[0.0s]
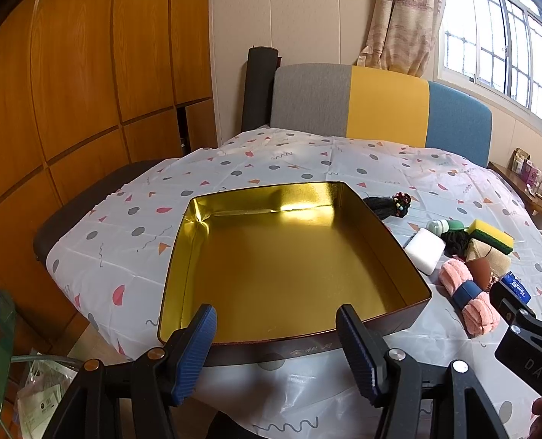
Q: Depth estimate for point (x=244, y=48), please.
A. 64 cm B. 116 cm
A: B.
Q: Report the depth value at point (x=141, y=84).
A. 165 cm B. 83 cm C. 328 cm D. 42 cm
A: B.
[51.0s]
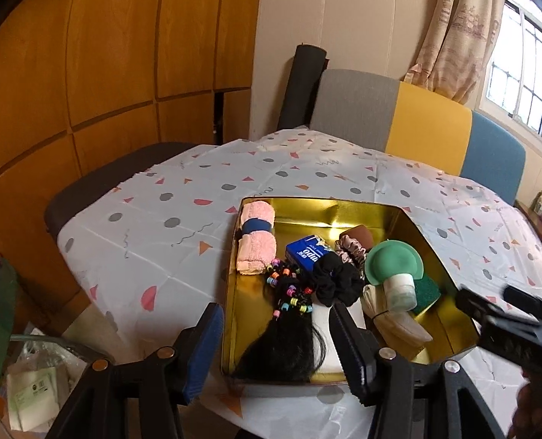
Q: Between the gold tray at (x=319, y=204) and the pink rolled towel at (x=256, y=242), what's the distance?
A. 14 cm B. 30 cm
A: A.
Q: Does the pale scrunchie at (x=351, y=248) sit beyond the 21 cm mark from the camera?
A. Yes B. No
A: A.
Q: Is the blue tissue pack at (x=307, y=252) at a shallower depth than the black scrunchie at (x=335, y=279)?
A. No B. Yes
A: A.
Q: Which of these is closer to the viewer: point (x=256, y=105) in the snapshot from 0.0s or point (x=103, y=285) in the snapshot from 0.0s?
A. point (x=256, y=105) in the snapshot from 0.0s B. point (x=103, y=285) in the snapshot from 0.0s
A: B.
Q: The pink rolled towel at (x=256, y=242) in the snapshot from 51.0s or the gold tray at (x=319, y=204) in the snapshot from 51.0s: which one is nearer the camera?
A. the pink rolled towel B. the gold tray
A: A.
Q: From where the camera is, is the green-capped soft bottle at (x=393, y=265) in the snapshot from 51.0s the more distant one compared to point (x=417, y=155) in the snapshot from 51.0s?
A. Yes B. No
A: B.
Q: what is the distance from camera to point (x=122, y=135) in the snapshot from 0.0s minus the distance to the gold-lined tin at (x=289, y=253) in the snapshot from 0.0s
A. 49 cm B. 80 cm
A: A.
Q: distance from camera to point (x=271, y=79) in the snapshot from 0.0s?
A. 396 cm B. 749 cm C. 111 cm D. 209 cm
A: C.
